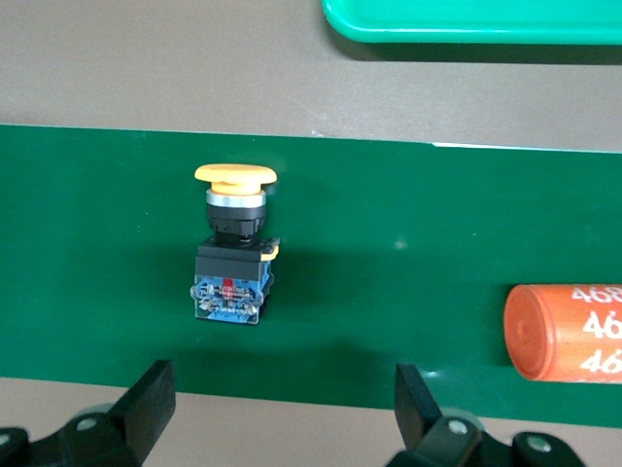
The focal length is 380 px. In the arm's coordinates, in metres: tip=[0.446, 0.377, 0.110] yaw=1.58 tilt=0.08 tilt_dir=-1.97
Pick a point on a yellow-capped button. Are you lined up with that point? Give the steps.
Yellow-capped button: pixel (233, 248)
Going straight down, the gripper lands at: (299, 334)
Gap right in the image ≈ -0.029 m
Gap up in the image ≈ 0.052 m
Image right, in the arm's axes = (cos(yaw), sin(yaw)) = (cos(1.58), sin(1.58)) = (-0.009, 1.000)
Image up, in the arm's axes = (-sin(yaw), cos(yaw)) = (-1.000, -0.009)
Move = gap right × image right + gap up × image up = -0.029 × (-0.009, 1.000) + 0.052 × (-1.000, -0.009) = (-0.052, -0.029) m
New position = tip + move = (0.446, 0.377) + (-0.052, -0.029) = (0.394, 0.348) m
Length of the move = √((-0.052)² + (-0.029)²) = 0.060 m
Lined up (within 0.02 m)? 0.060 ≥ 0.02, so no
